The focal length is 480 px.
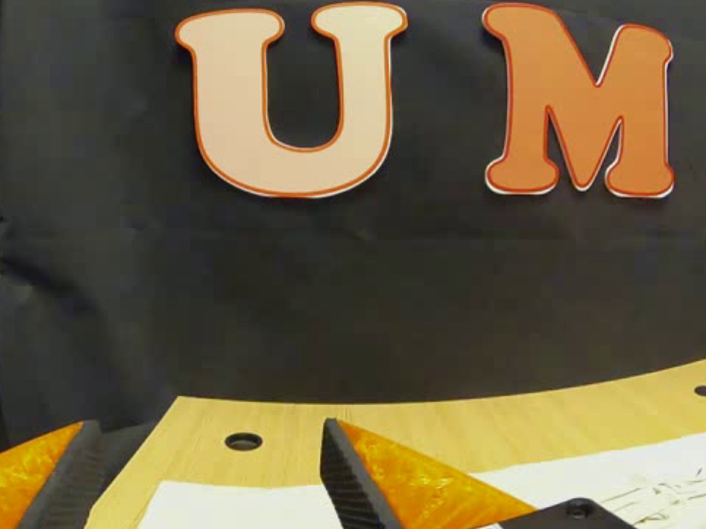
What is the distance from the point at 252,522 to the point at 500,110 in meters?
0.66

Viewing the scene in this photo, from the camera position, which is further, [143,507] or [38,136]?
[38,136]

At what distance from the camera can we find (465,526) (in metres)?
0.09

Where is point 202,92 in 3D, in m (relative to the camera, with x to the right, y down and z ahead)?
(-0.208, -0.284, 0.611)

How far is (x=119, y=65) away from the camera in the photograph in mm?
584

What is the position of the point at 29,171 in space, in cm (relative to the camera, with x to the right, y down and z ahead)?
(-46.3, -15.2, 54.9)

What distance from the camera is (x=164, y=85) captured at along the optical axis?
2.002ft

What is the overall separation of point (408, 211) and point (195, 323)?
38.0 centimetres

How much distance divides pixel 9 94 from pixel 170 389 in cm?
61.1

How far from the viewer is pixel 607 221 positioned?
2.235 feet

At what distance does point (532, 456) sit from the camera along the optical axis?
1.914ft

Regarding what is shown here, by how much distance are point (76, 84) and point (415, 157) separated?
0.52 meters

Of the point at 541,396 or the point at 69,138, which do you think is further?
the point at 541,396

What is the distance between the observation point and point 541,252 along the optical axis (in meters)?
0.69

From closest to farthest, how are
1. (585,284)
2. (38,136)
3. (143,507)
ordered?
(143,507)
(38,136)
(585,284)

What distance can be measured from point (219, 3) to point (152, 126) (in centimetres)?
24.0

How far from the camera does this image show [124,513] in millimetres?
387

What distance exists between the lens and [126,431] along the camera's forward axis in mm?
673

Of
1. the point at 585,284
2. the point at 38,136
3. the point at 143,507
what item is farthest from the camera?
the point at 585,284

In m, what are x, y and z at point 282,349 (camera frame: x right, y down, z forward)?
(-0.106, 0.154, 0.724)

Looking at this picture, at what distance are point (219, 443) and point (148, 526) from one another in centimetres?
21.7

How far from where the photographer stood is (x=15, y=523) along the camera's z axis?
6.7 cm

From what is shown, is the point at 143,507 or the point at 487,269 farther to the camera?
the point at 487,269
